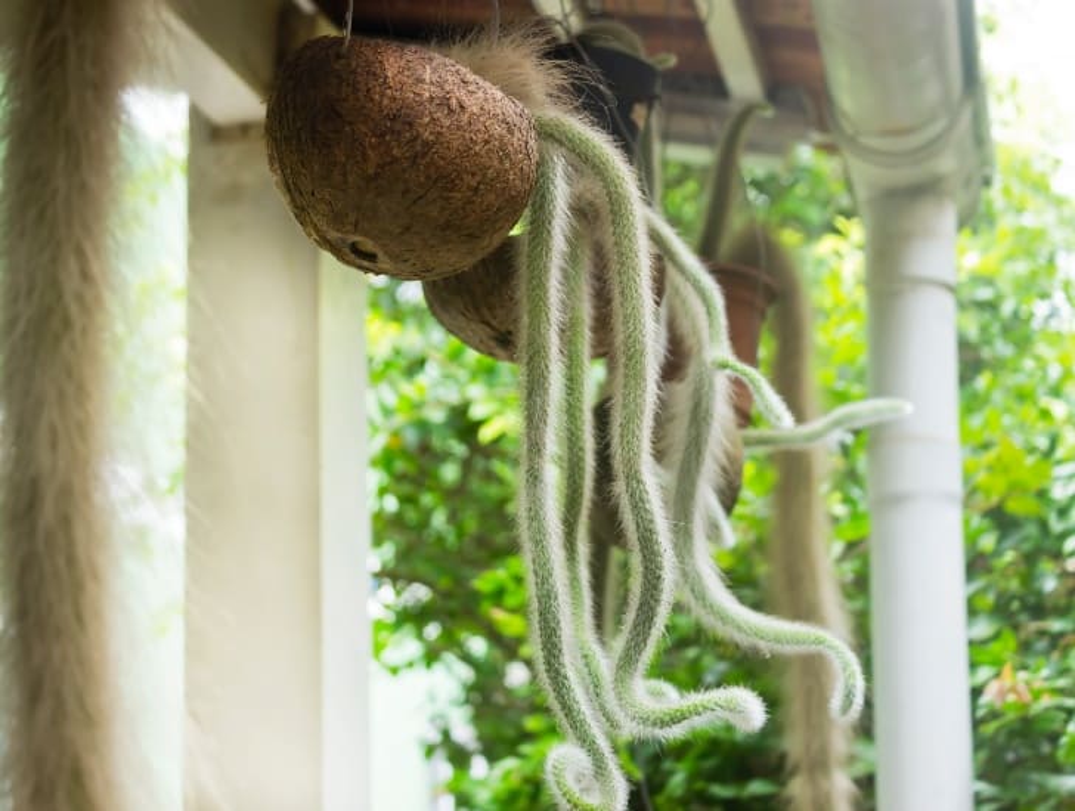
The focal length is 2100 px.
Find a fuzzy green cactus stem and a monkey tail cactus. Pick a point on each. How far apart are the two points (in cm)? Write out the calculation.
Fuzzy green cactus stem: pixel (638, 455), depth ≈ 114.6 cm
Monkey tail cactus: pixel (643, 507), depth ≈ 113.4 cm
Difference in the image plane ≈ 2.8 cm
Depth difference = 114.6 - 113.4 = 1.2 cm
Total distance = sqrt(difference in the image plane^2 + depth difference^2) = sqrt(2.8^2 + 1.2^2) = 3.0 cm
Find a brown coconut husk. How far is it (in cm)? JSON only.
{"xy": [399, 155], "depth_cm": 104.6}
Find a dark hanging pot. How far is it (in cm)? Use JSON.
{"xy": [612, 87], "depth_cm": 135.7}
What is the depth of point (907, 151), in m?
1.813
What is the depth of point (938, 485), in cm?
183.7
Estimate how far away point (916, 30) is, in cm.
161.6
